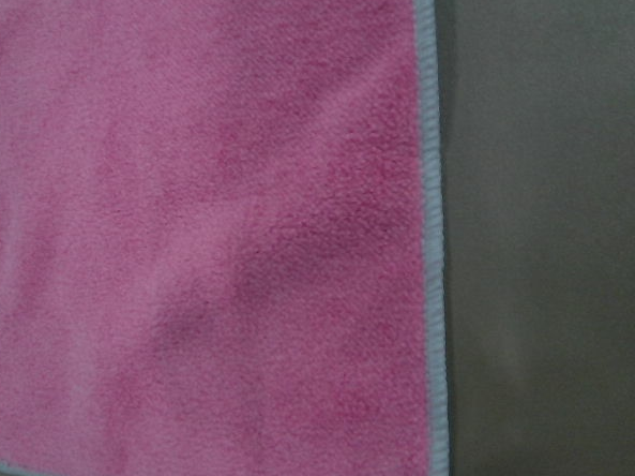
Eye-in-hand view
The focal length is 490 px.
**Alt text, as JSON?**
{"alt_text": "Close-up of a pink cloth with a pale stitched edge on a plain grey-brown surface"}

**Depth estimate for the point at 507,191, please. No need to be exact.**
147 millimetres.

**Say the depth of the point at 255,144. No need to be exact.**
175 millimetres.

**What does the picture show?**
A pink, soft-looking cloth with pale stitched edging lies on a plain grey-brown surface.

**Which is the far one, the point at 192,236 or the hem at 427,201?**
The point at 192,236.

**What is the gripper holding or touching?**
No gripper is visible in the photo, so nothing can be seen being held or touched.

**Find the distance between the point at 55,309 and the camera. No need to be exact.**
210 millimetres.

